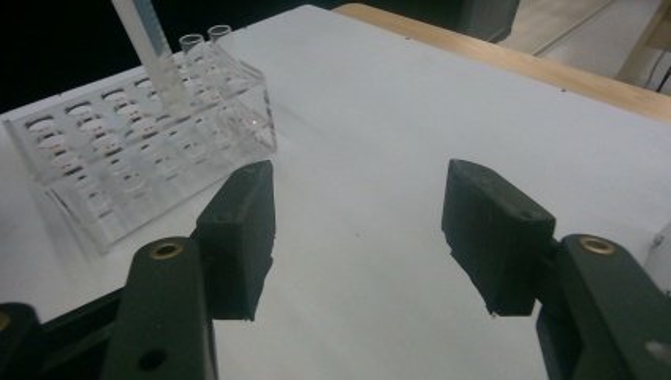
The z-distance from the camera to the surface at (526, 91) is 35.7 cm.
The surface at (625, 205) sits 24.9 cm from the camera.
Of the surface at (247, 239) and the surface at (473, 293), the one with the larger depth is the surface at (473, 293).
A straight line from the surface at (526, 91) to the surface at (511, 113) would be 4.9 cm long.
The surface at (511, 113) lies at roughly 33.1 cm from the camera.
